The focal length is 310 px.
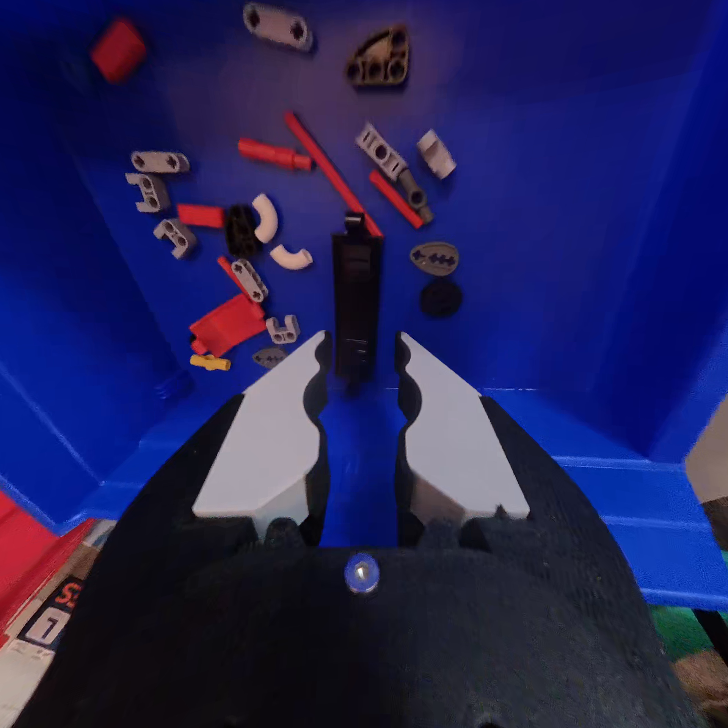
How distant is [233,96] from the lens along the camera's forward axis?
127mm

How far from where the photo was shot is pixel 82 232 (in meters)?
0.154

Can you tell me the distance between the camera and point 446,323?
0.168 m

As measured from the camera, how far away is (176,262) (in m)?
0.171

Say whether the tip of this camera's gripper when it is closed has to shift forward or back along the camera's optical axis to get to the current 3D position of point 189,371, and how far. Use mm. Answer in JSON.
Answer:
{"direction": "forward", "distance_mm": 62}

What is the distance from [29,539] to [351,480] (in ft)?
0.667

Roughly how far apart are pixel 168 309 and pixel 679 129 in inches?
10.02

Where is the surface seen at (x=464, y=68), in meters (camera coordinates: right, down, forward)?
(0.037, -0.109, 0.113)

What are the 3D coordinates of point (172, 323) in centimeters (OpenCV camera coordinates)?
(-12.2, -2.5, 19.4)

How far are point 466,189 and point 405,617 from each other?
5.84 inches

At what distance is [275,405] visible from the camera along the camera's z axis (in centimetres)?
9.0

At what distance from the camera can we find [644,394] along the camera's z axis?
0.138 metres

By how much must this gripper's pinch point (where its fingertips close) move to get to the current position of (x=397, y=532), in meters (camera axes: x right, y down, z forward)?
(0.014, 0.085, -0.024)

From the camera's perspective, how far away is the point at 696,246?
11.1 centimetres

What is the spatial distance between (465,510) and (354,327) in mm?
122

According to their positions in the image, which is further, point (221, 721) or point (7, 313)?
point (7, 313)

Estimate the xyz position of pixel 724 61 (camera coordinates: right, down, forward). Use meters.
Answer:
(0.115, -0.096, 0.097)

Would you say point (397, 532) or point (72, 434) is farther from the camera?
point (72, 434)

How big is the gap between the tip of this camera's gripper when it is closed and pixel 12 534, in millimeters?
237

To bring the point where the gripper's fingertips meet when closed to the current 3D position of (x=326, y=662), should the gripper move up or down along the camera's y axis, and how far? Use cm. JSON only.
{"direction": "down", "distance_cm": 5.5}

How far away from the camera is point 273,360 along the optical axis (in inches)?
7.66

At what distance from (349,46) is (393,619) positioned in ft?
0.562

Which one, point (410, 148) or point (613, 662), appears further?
point (410, 148)

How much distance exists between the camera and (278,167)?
5.47 inches

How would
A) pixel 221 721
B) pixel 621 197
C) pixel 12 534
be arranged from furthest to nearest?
pixel 12 534 > pixel 621 197 > pixel 221 721

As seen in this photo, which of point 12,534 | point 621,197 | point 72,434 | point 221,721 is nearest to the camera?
point 221,721

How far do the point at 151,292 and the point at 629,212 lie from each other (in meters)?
0.247
